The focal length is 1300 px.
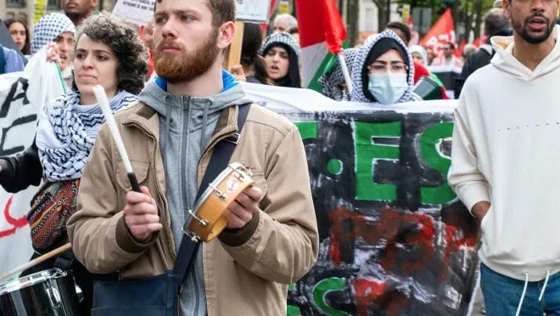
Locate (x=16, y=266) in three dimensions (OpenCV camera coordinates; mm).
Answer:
(-1331, 547, 6530)

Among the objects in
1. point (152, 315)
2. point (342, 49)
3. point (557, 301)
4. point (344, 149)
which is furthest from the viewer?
point (342, 49)

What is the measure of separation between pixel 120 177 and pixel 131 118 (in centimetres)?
16

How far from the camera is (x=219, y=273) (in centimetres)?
331

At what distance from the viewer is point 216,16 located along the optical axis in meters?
3.43

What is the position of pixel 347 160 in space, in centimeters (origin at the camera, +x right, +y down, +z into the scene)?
(29, 1, 569)

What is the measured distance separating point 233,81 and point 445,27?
21.1m

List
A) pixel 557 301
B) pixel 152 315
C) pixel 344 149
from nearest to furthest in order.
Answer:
pixel 152 315 → pixel 557 301 → pixel 344 149

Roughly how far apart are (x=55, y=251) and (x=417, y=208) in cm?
163

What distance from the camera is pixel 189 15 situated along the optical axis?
3384 mm

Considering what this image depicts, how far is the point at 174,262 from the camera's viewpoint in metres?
3.32

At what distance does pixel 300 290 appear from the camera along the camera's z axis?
572cm

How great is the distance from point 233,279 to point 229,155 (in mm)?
316

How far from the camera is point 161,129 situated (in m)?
3.41

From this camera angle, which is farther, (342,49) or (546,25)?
(342,49)

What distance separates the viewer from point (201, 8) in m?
3.39

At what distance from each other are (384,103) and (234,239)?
278 cm

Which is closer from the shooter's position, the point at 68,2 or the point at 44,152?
the point at 44,152

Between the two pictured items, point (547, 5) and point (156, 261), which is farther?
point (547, 5)

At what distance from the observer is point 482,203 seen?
186 inches

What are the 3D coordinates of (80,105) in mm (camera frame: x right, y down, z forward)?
(-772, -202, 4995)

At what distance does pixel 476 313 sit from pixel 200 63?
528 centimetres

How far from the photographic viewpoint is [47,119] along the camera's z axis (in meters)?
5.04
